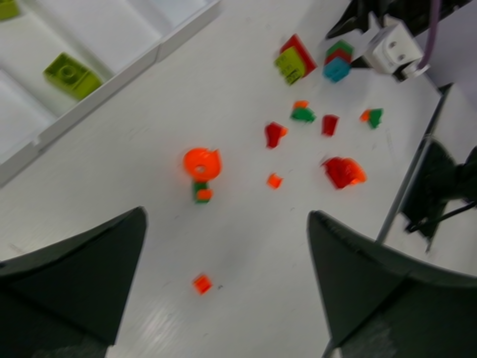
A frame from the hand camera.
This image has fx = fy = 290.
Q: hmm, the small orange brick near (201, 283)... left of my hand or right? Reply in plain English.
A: To center on the small orange brick near (201, 283), the arm must translate left.
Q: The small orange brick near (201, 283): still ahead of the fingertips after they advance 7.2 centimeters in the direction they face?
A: no
